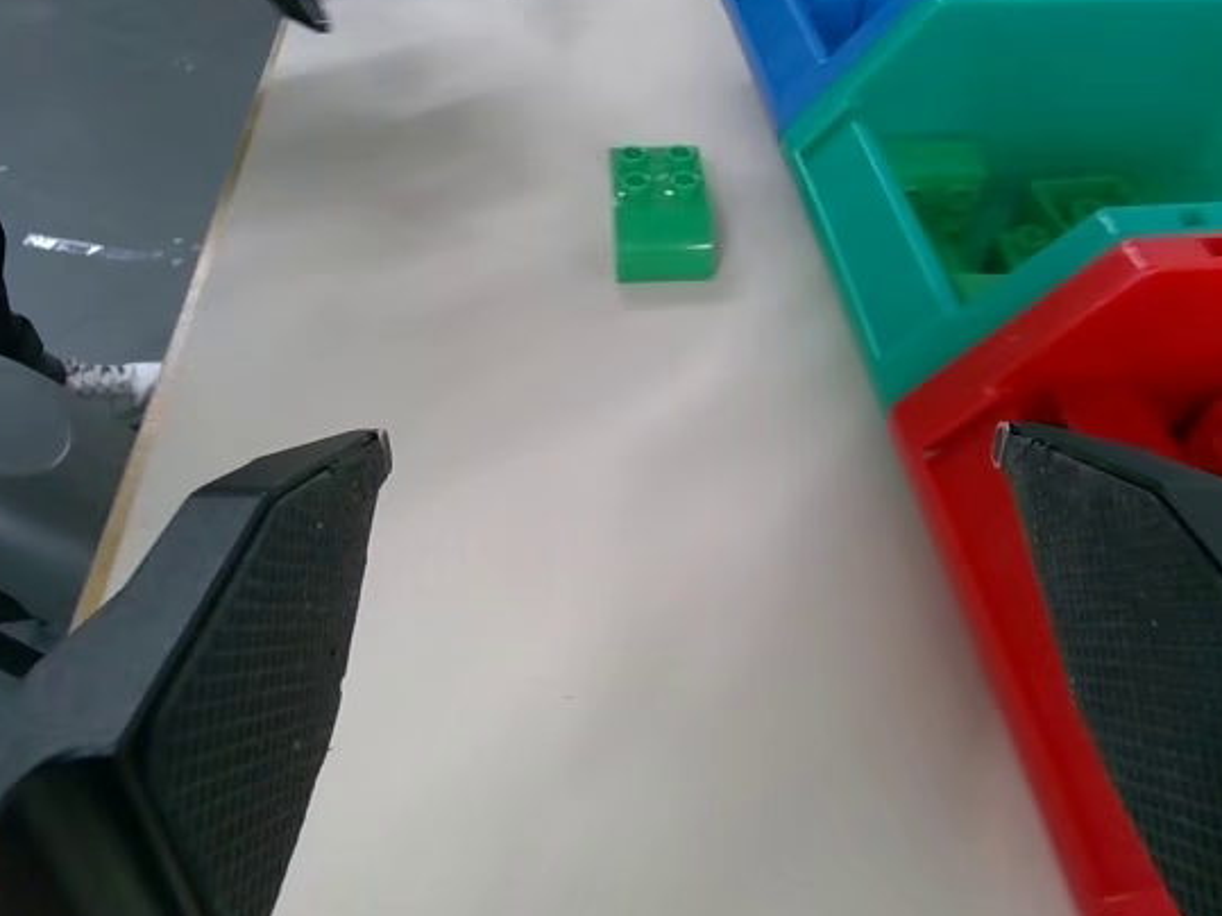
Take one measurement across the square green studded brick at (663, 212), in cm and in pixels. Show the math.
Physical span ≈ 3.1 cm
Edge pixels: (615, 215), (710, 210)
Apparent span = √((710 − 615)² + (215 − 210)²) = 95 px
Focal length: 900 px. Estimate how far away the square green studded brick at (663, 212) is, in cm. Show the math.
Distance from the camera = focal length × physical span ÷ apparent span = 900 × 3.1 ÷ 95 = 29.4 cm
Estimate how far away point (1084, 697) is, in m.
0.08
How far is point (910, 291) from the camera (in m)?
0.23
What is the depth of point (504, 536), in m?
0.22
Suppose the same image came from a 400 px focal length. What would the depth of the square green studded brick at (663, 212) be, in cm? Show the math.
Distance from the camera = focal length × physical span ÷ apparent span = 400 × 3.1 ÷ 95 = 13.1 cm
